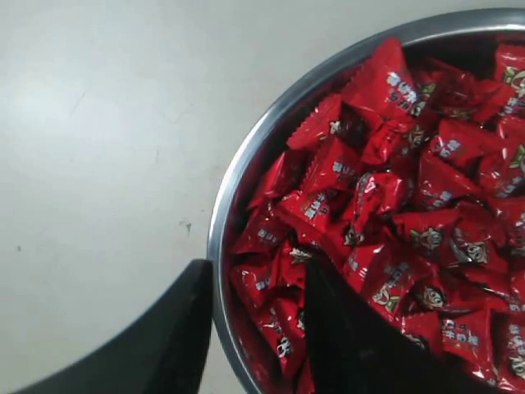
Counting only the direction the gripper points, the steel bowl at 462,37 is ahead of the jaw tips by 63 mm.
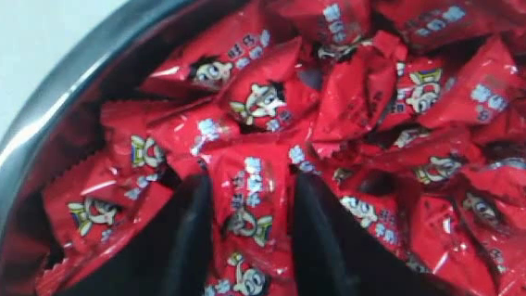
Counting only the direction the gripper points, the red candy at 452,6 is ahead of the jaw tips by 13 mm.
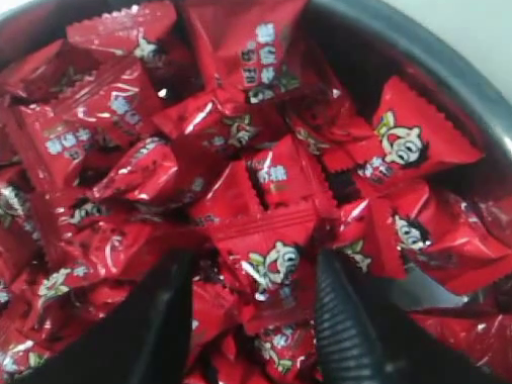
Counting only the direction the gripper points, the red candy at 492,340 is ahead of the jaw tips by 14 mm.
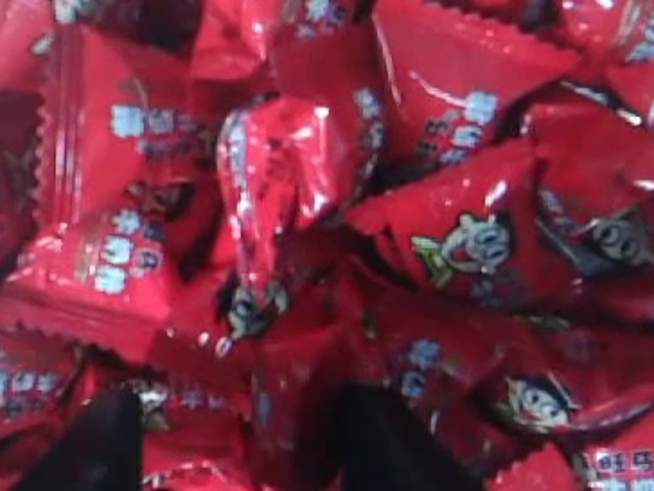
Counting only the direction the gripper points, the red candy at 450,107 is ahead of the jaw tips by 23 mm.
